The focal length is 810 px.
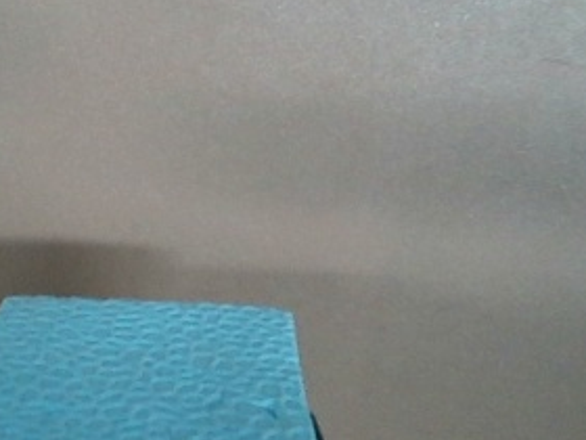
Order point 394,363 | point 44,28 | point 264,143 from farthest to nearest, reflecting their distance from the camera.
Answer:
point 394,363 > point 264,143 > point 44,28

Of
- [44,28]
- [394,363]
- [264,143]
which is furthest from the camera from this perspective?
[394,363]

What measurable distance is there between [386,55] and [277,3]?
0.034m

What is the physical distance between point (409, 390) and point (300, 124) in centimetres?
8.9

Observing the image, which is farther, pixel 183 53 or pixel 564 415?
pixel 564 415

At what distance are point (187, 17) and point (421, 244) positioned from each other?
94 millimetres

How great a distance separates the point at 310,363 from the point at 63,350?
11.6 centimetres

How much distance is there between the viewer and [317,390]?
24.6 cm

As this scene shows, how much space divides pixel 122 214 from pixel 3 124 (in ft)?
0.131

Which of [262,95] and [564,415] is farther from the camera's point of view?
[564,415]

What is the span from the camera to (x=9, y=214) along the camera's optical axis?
0.693 feet

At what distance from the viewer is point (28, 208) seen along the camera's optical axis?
0.696 ft

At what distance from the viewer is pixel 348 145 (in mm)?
229

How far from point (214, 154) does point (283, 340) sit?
0.271 feet

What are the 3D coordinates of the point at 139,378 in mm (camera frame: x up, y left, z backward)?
(-26, 25, -132)

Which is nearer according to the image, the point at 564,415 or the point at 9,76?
the point at 9,76

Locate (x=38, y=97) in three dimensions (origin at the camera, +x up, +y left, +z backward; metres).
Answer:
(0.032, 0.067, -0.205)

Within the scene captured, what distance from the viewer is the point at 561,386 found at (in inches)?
10.46

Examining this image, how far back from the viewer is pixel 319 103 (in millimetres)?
224

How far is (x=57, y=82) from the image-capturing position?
0.673ft

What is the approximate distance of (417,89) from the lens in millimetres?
229

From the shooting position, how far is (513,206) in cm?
24.6

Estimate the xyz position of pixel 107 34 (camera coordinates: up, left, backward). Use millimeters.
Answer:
(48, 48, -205)
